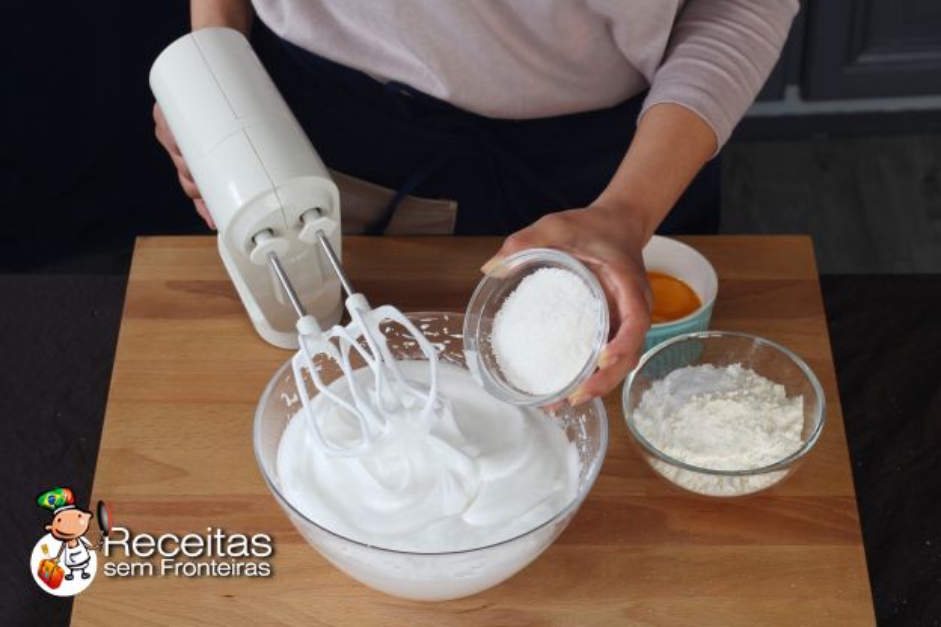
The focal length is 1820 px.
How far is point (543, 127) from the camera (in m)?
1.428
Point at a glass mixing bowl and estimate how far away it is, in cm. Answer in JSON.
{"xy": [426, 565], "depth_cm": 110.6}
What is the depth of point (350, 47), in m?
1.379
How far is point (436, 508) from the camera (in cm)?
113.5
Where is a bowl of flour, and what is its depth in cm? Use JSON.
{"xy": [723, 412], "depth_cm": 124.3}
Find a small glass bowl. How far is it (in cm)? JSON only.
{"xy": [726, 356], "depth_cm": 130.4}
